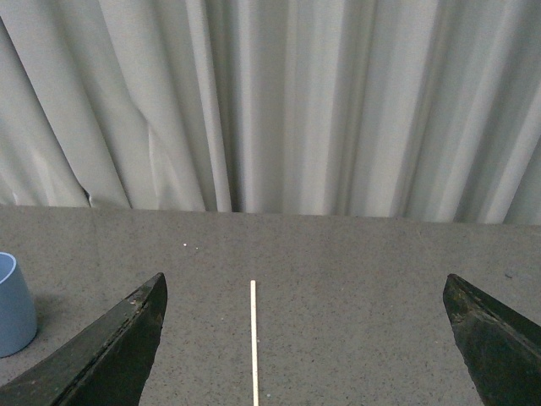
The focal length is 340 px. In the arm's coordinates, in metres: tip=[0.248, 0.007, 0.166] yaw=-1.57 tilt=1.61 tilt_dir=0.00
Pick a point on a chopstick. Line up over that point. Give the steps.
Chopstick: at (254, 342)
Spot straight below the gripper: below the picture
Gap right in the picture ≈ -0.034 m
Gap up in the picture ≈ 0.208 m
Picture right, in the arm's axes = (cos(yaw), sin(yaw)) = (cos(-1.57), sin(-1.57)) = (0.001, -1.000)
Picture up, in the arm's axes = (-sin(yaw), cos(yaw)) = (1.000, 0.001)
Move = gap right * picture right + gap up * picture up = -0.034 * (0.001, -1.000) + 0.208 * (1.000, 0.001) = (0.208, 0.034) m
Target = tip + move = (0.248, 0.007) + (0.208, 0.034) = (0.456, 0.041) m
Length of the move = sqrt(0.208^2 + 0.034^2) = 0.211 m
Lined up already (within 0.02 m)? 0.211 >= 0.02, so no
